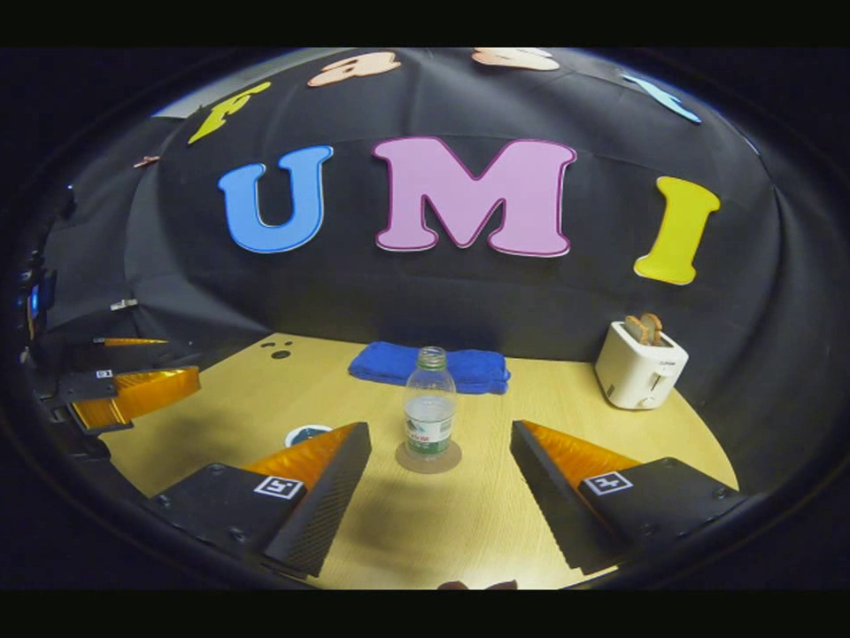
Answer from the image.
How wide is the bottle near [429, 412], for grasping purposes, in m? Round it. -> The bottle near [429, 412]: about 0.06 m.
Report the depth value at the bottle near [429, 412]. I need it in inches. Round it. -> The camera is 12 in from the bottle near [429, 412].
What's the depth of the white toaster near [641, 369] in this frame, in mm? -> Roughly 440 mm from the viewpoint.
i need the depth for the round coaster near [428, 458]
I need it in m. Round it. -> About 0.37 m from the camera.
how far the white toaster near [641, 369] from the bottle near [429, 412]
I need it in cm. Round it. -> The distance is about 42 cm.
